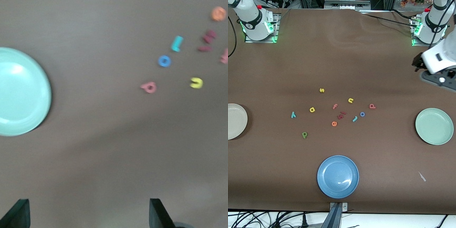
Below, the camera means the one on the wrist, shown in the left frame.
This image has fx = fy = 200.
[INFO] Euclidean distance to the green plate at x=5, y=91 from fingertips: 41 cm.
